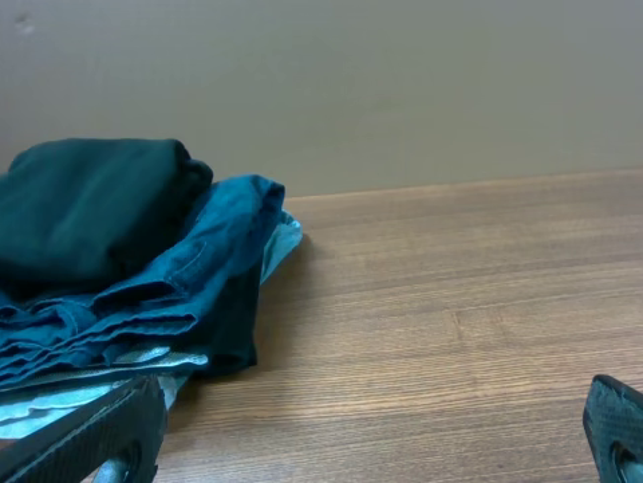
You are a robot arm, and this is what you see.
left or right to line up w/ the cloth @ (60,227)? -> left
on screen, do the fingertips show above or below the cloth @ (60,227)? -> Below.
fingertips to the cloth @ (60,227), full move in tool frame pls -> 21.1 cm to the left / 4.5 cm down / 19.0 cm forward.
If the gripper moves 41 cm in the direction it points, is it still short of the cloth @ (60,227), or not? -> No.
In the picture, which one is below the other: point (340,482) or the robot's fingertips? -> Point (340,482).
